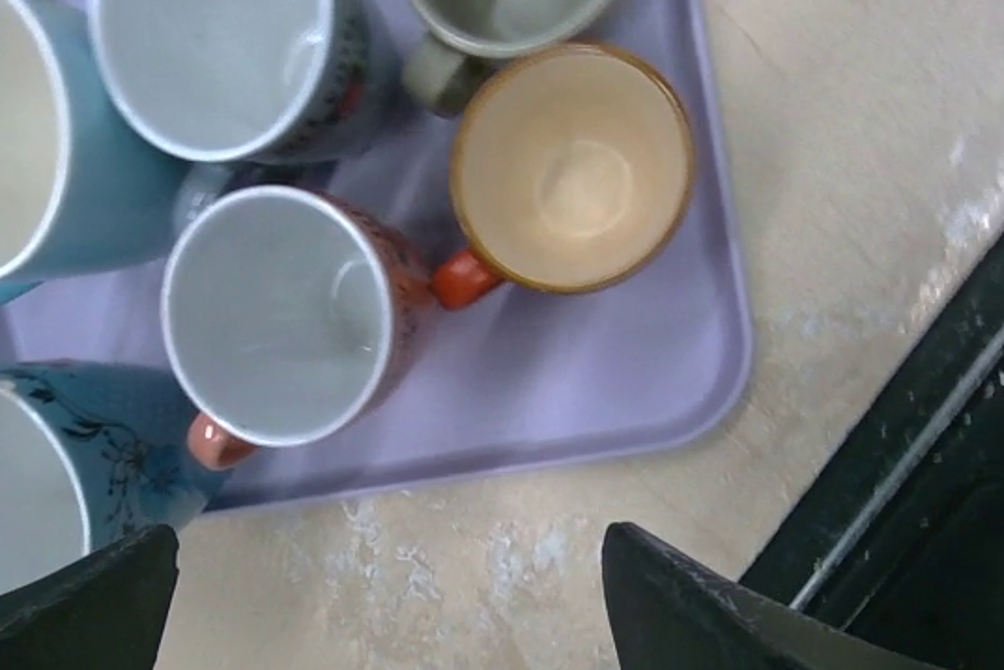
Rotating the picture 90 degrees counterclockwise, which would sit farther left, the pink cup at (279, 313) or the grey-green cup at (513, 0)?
the grey-green cup

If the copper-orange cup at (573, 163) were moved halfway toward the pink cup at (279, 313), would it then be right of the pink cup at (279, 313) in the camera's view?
yes

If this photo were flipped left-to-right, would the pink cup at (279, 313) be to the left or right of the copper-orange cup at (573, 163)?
right

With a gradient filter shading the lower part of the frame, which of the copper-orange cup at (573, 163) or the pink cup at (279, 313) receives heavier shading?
the pink cup

